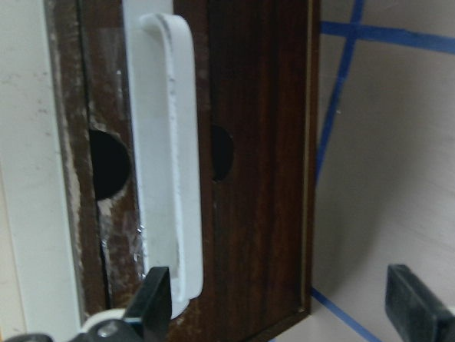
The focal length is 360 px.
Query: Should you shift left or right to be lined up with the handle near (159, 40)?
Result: left
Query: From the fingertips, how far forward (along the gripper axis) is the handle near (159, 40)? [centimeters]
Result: roughly 6 centimeters
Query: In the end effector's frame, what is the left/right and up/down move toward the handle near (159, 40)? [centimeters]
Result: left 6 centimeters, up 11 centimeters
